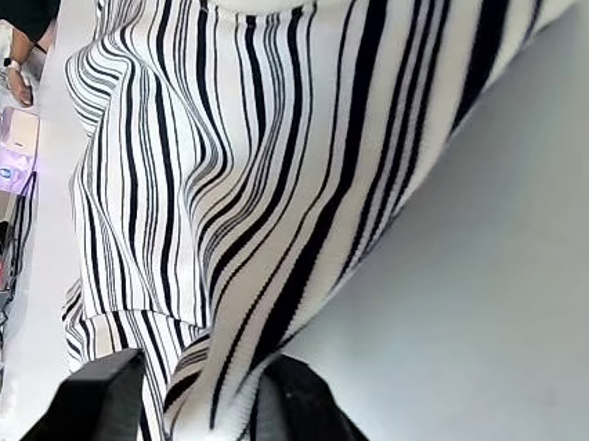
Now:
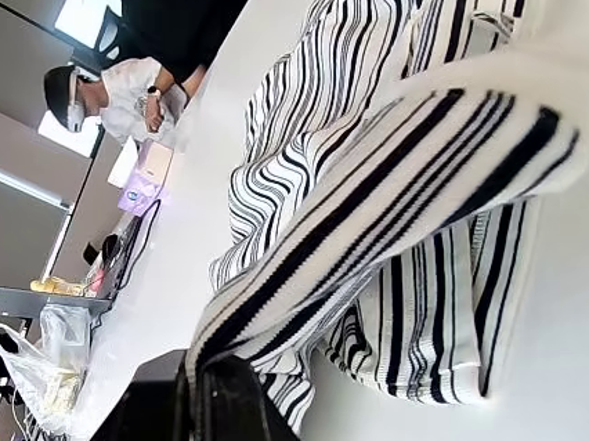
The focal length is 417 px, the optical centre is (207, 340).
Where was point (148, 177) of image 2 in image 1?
[17, 149]
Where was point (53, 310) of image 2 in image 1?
out of view
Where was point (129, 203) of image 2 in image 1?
[4, 182]
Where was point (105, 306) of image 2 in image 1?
[6, 297]
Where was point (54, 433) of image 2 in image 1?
out of view
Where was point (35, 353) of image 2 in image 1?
out of view
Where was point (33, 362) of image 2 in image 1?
out of view
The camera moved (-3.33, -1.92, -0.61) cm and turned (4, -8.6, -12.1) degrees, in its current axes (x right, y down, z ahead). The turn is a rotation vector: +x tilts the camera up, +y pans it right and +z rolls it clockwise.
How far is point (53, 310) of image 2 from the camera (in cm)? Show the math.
Same point in image 1: out of view, so can't triangulate
Estimated depth: about 92.8 cm
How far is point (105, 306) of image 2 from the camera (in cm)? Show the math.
Same point in image 1: (6, 297)
Lens distortion: small
Corrected for the turn = (6, 297) rotated by (-4, 8.6, 12.1) degrees = (89, 295)
Shift in x = 89 - 105 = -16 px
Pixels from centre = 89 - 207 = -118 px
Depth = (focal length * move right - pixels from centre * move ahead) / shift = (417 * (-3.33) - (-118) * (-0.61)) / (-16) = (-1388.61 - 71.98) / (-16) = -1460.59 / (-16) = 91.3 cm
